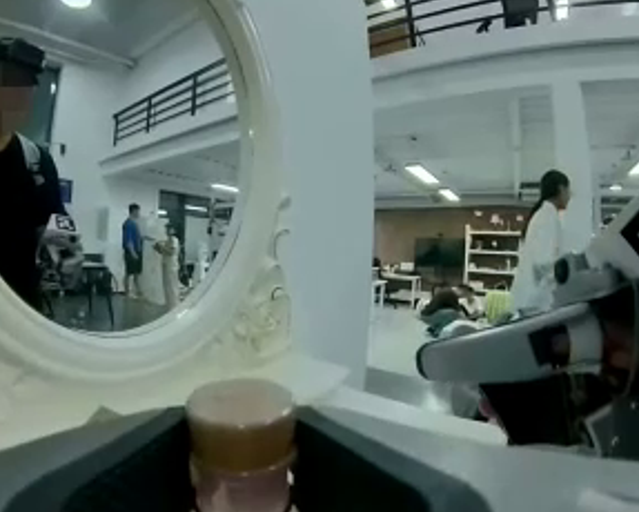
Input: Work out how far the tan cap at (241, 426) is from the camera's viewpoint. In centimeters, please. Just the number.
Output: 8.4
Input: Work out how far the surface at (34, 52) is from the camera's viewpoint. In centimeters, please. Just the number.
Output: 25.4
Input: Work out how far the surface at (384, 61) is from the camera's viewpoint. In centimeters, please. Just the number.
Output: 282.9
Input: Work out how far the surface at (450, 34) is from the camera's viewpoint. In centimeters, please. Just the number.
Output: 313.6
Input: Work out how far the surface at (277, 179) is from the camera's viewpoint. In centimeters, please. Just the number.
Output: 59.6
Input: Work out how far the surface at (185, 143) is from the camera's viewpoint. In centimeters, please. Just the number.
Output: 46.9
